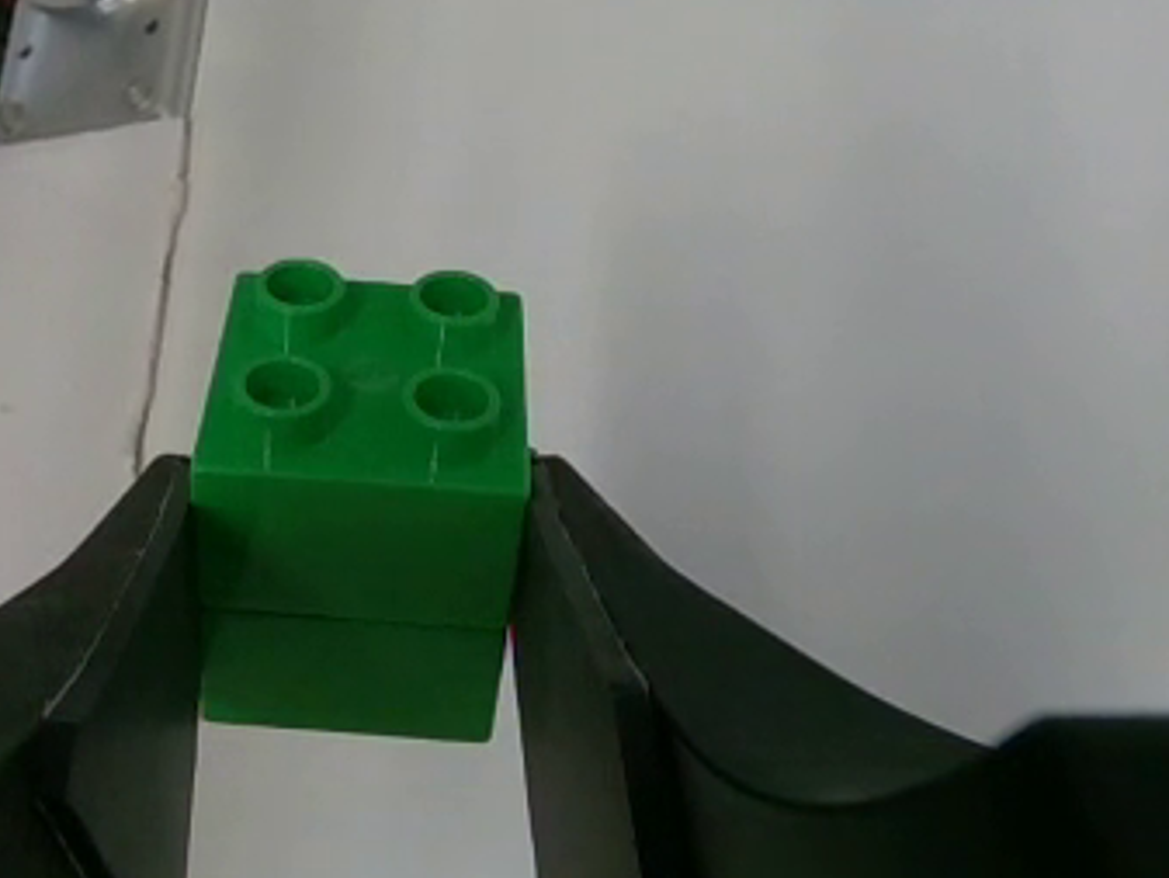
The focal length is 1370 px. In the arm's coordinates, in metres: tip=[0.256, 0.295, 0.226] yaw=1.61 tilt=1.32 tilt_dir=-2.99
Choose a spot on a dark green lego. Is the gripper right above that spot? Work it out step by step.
Dark green lego: pixel (365, 466)
Spot straight below the gripper: (356, 499)
Gap right in the image ≈ 0.010 m
Gap up in the image ≈ -0.003 m
Image right, in the arm's axes = (cos(yaw), sin(yaw)) = (cos(1.61), sin(1.61)) = (-0.039, 0.999)
Image up, in the arm's axes = (-sin(yaw), cos(yaw)) = (-0.999, -0.039)
Move = gap right · image right + gap up · image up = 0.010 · (-0.039, 0.999) + (-0.003) · (-0.999, -0.039) = (0.003, 0.010) m
Target = tip + move = (0.256, 0.295) + (0.003, 0.010) = (0.259, 0.305) m
Distance to move = √(0.003² + 0.010²) = 0.010 m
Lined up (within 0.02 m)? 0.010 < 0.02, so yes
